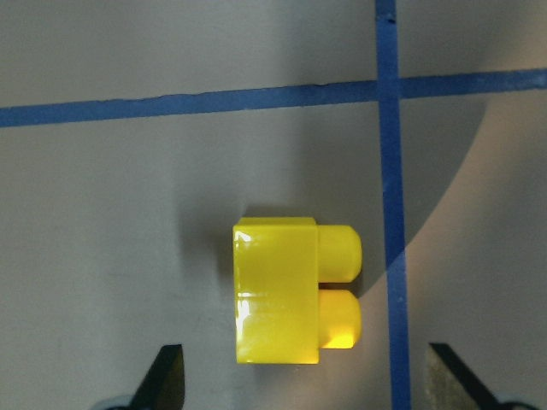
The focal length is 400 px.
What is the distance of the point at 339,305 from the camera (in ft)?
0.586

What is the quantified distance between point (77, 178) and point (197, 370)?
0.118m

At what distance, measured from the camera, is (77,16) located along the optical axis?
0.194m

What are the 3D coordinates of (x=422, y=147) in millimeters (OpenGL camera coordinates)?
(72, 29, -194)

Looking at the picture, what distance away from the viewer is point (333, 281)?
17.7 cm

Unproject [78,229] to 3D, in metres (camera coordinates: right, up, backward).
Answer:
(-0.102, -0.012, -0.205)

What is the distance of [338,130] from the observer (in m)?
0.194

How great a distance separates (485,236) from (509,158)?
0.130ft

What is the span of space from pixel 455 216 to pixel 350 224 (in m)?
0.051

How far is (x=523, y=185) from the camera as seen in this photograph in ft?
0.636

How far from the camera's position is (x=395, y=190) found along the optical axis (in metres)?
0.196

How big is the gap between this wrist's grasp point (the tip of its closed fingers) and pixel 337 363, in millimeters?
56

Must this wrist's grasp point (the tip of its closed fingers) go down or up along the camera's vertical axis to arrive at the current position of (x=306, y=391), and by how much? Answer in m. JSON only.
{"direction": "down", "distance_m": 0.040}

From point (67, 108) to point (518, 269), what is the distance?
9.45 inches

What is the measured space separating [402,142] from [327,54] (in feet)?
0.183

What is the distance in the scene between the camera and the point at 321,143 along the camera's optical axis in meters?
0.195

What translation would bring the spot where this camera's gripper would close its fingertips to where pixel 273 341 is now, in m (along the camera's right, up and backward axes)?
(-0.013, -0.001, -0.012)

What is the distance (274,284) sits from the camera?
0.557ft

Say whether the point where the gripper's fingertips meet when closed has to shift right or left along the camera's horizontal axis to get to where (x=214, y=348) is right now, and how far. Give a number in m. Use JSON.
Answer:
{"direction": "left", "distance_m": 0.044}

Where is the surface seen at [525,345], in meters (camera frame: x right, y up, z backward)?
(0.127, -0.071, -0.201)

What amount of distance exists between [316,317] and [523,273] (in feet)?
0.362

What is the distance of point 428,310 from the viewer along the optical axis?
0.201 meters
